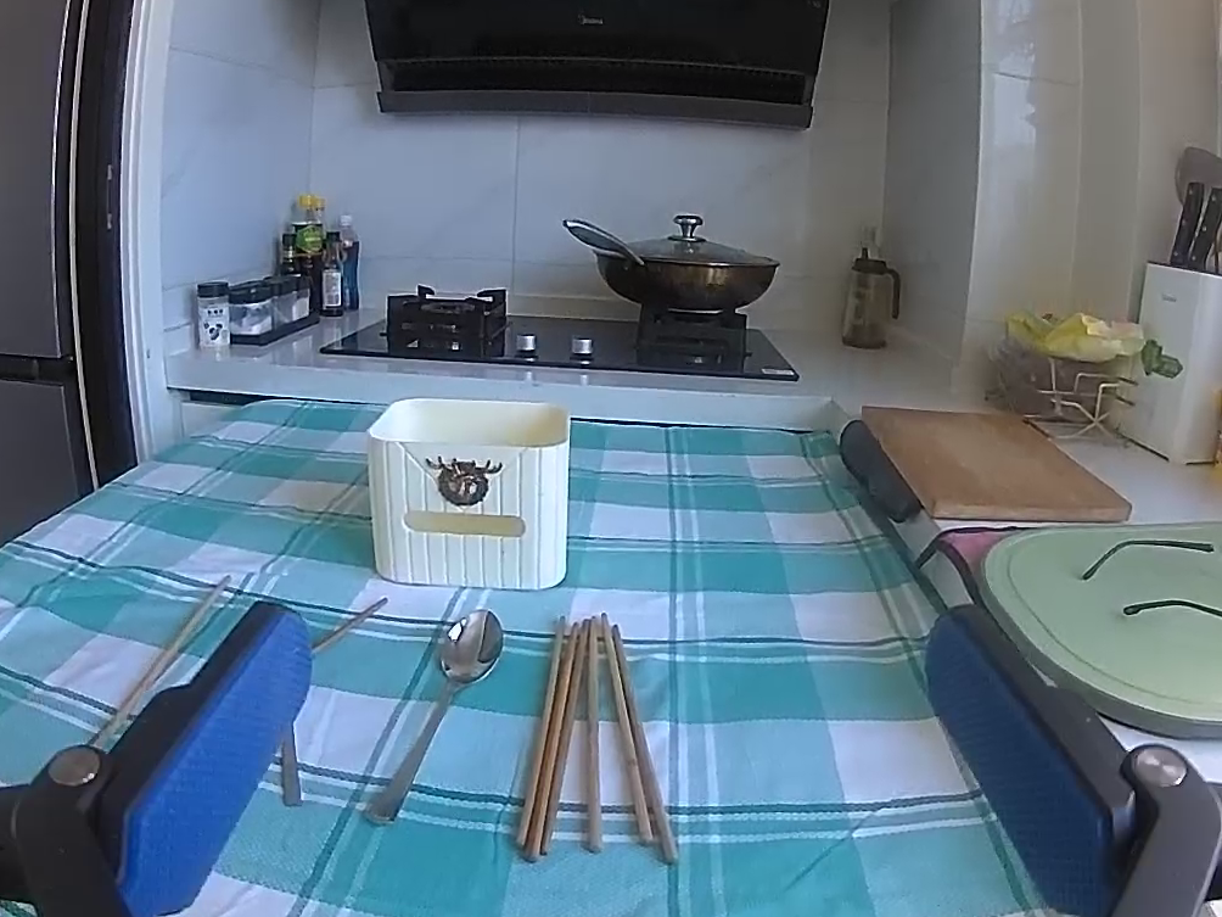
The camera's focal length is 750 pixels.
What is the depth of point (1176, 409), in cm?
75.8
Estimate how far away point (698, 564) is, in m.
0.646
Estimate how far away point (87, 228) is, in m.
0.930
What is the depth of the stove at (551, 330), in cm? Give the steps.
Physical size ≈ 69.7 cm
Edges: (384, 321), (772, 342)
Size in the image = √((772 − 384)² + (342 − 321)²) = 389 px
Depth = focal length × physical size / size in the image = 750 × 69.7 / 389 = 134.4 cm
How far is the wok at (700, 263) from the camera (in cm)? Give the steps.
Physical size ≈ 30.1 cm
Edges: (598, 263), (779, 263)
Size in the image = 779 − 598 = 181 px
Depth = focal length × physical size / size in the image = 750 × 30.1 / 181 = 124.7 cm
